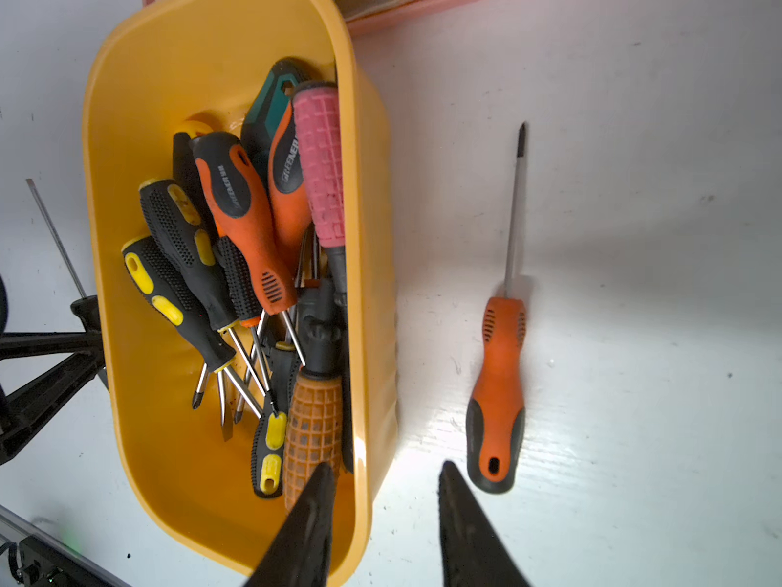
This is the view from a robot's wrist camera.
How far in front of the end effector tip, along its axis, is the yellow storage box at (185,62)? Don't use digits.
Fifteen centimetres.
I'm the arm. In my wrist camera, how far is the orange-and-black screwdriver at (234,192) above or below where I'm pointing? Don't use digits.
Six centimetres up.
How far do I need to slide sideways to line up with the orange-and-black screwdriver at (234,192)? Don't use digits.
Seven centimetres left.
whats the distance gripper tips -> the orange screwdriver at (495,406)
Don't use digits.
Seven centimetres.
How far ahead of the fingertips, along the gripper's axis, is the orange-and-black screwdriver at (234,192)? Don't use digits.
Nine centimetres.
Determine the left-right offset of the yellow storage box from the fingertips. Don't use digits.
Eleven centimetres left.
